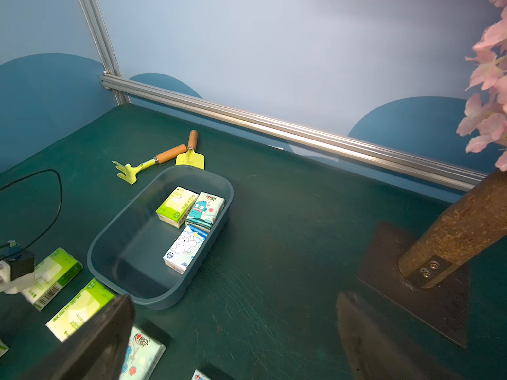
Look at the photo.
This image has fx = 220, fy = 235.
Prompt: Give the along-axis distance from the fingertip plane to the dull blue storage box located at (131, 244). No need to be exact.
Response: 26 centimeters.

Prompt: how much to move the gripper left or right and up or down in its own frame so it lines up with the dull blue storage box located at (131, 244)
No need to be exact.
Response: Left by 19 centimeters; down by 19 centimeters.

